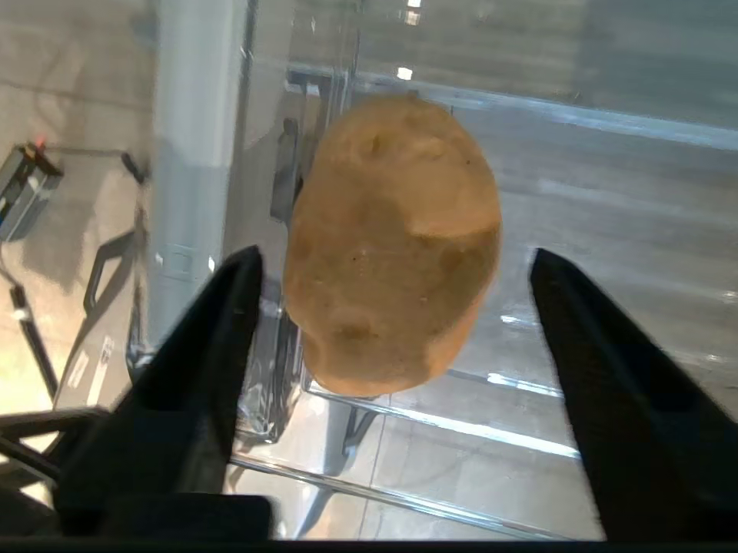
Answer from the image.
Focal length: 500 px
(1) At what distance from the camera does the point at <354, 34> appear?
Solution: 0.198 metres or so.
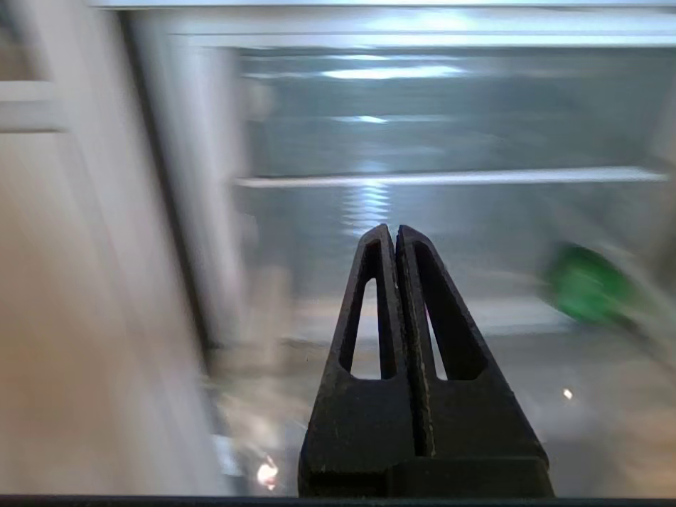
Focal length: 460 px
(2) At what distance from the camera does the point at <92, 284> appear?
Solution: 0.534 metres or so.
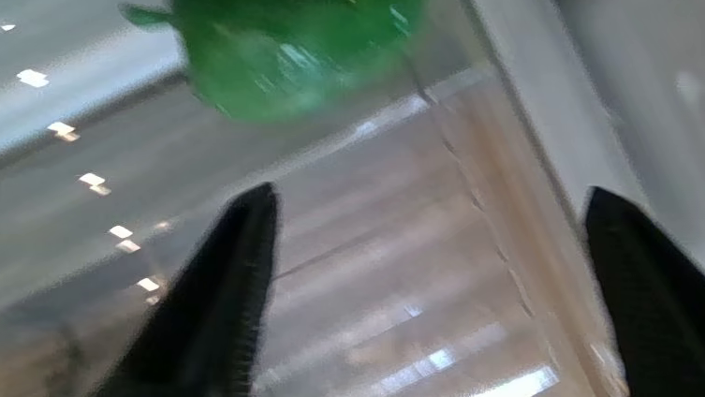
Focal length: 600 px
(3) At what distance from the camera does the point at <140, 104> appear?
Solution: 0.259 metres or so.
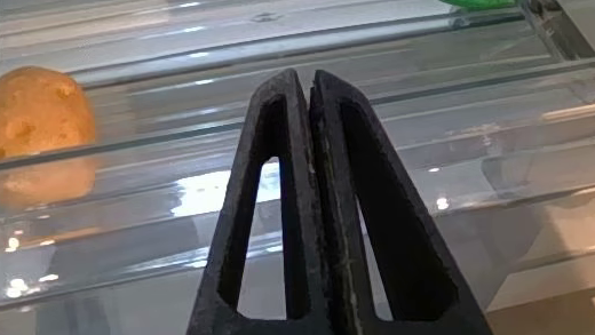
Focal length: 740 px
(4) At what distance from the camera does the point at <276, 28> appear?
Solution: 0.521 metres or so.
